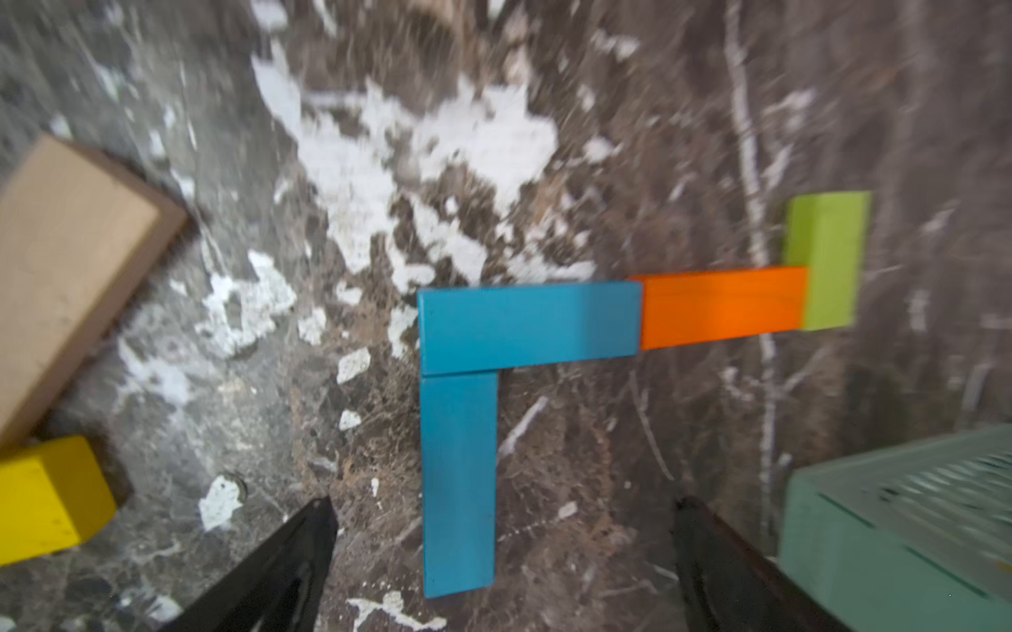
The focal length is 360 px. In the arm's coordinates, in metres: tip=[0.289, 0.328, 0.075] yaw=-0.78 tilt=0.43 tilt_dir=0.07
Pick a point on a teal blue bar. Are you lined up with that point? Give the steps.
Teal blue bar: pixel (458, 398)
Where the gripper would land: (471, 438)
Error right in the picture ≈ -0.005 m
Error up in the picture ≈ 0.015 m
Picture right, in the arm's axes = (cos(yaw), sin(yaw)) = (cos(-0.78), sin(-0.78)) = (0.711, -0.703)
Picture up, in the arm's axes = (-sin(yaw), cos(yaw)) = (0.703, 0.711)
Move = error right × picture right + error up × picture up = -0.005 × (0.711, -0.703) + 0.015 × (0.703, 0.711) = (0.007, 0.014) m
Goal = tip + move = (0.289, 0.328) + (0.007, 0.014) = (0.296, 0.342) m
Length of the move = √(0.007² + 0.014²) = 0.016 m
Lined up (within 0.02 m)? 0.016 < 0.02, so yes
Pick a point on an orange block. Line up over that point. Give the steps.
Orange block: pixel (697, 306)
Where the gripper would land: (471, 438)
Error right in the picture ≈ 0.098 m
Error up in the picture ≈ 0.046 m
Picture right, in the arm's axes = (cos(yaw), sin(yaw)) = (cos(-0.78), sin(-0.78)) = (0.711, -0.703)
Picture up, in the arm's axes = (-sin(yaw), cos(yaw)) = (0.703, 0.711)
Move = error right × picture right + error up × picture up = 0.098 × (0.711, -0.703) + 0.046 × (0.703, 0.711) = (0.102, -0.036) m
Goal = tip + move = (0.289, 0.328) + (0.102, -0.036) = (0.391, 0.292) m
Length of the move = √(0.102² + (-0.036)²) = 0.108 m
Lined up to begin with (within 0.02 m)? 0.108 ≥ 0.02, so no
